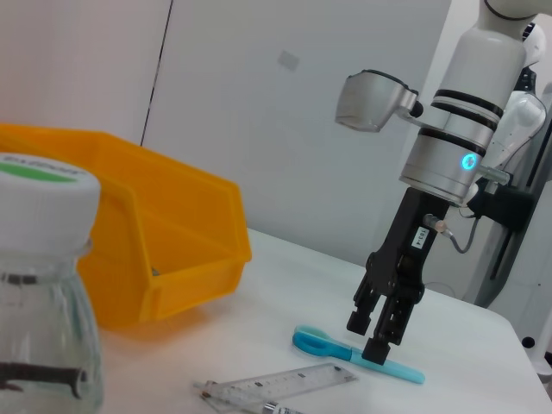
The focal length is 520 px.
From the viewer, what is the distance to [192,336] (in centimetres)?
44.7

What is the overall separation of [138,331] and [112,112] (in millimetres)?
432

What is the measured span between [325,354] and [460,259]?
6.245 ft

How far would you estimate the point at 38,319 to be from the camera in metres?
0.137

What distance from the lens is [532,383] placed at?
1.796 feet

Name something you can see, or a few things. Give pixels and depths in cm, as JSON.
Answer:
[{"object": "bottle", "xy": [39, 285], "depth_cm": 13.6}, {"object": "scissors", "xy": [357, 353], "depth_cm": 48.5}]

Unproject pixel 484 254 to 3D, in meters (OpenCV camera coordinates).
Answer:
(0.825, 0.172, 2.043)

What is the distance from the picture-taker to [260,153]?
83.1 centimetres

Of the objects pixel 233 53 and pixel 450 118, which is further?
pixel 233 53

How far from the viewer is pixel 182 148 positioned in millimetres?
851

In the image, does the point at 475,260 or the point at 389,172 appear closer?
the point at 389,172

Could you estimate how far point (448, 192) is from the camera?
435 millimetres

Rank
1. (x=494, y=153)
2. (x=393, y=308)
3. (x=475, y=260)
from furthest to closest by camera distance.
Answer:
1. (x=475, y=260)
2. (x=494, y=153)
3. (x=393, y=308)

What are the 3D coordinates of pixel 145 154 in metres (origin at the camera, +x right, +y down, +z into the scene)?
(-0.127, -0.056, 0.536)

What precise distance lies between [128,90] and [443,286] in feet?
5.992

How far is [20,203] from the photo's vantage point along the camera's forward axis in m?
0.124

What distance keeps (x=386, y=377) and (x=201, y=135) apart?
0.505 m

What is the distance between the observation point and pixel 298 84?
2.627ft
